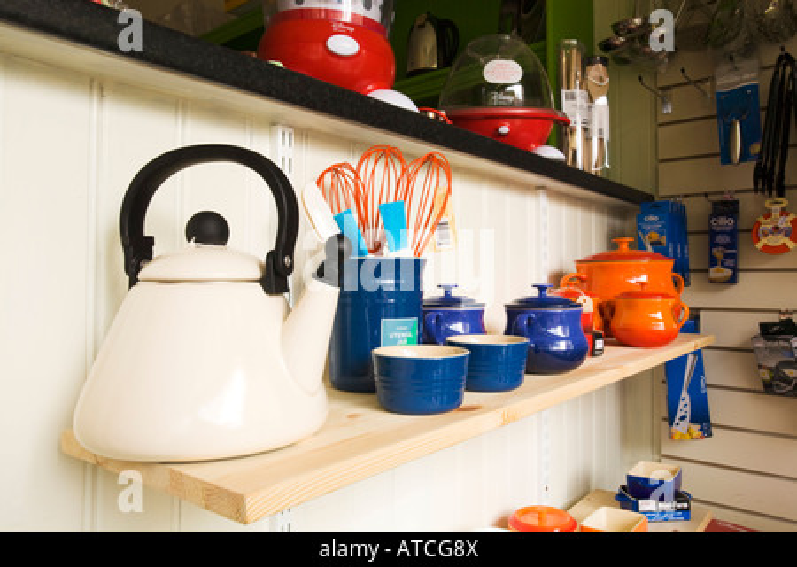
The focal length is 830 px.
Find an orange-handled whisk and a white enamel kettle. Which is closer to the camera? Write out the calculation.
Orange-handled whisk: at (379, 188), depth ≈ 101.1 cm
White enamel kettle: at (208, 333), depth ≈ 65.2 cm
Depths: 65.2 < 101.1
Closer: white enamel kettle
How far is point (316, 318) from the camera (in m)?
0.696
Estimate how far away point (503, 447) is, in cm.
121.7
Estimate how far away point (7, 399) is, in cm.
70.5
